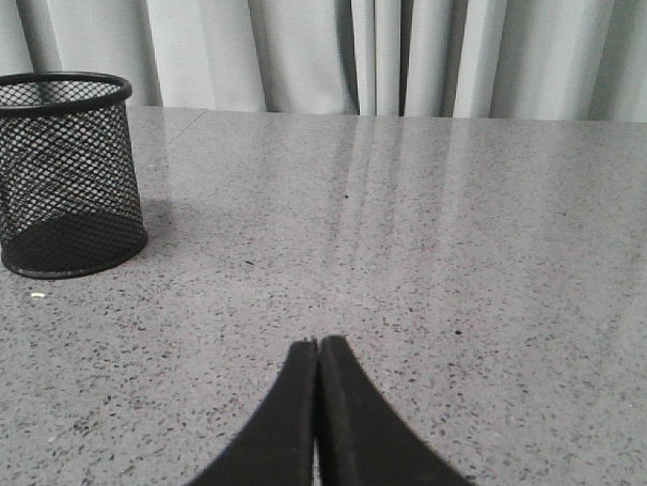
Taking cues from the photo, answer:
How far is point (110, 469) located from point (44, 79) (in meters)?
0.240

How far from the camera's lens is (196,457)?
0.190m

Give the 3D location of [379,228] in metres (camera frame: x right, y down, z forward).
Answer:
(0.038, -0.010, 0.357)

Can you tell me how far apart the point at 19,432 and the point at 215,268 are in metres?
0.132

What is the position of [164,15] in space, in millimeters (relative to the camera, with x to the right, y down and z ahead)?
(-180, -258, 594)

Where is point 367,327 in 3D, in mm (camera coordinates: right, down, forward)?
(22, 42, 258)

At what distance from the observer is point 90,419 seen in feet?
0.674

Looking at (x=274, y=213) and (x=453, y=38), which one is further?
(x=453, y=38)

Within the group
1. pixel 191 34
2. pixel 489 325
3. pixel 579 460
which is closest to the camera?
pixel 579 460

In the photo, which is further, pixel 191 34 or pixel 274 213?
pixel 191 34

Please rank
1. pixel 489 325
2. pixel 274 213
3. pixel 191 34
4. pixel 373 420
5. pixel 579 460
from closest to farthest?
pixel 373 420 < pixel 579 460 < pixel 489 325 < pixel 274 213 < pixel 191 34

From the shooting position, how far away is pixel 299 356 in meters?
0.103

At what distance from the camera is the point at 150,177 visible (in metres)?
0.435

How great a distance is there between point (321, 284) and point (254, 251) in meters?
0.056

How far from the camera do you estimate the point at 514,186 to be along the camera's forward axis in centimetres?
42.8

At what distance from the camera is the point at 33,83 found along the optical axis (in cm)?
31.5

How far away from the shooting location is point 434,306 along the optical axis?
27.6cm

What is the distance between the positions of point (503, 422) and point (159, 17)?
57.1 centimetres

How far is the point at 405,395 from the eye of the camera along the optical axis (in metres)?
0.218

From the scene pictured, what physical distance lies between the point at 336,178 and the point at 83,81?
20.2cm

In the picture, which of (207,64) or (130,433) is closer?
(130,433)

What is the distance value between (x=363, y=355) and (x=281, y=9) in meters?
0.497

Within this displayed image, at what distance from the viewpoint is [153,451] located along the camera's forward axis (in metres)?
0.193
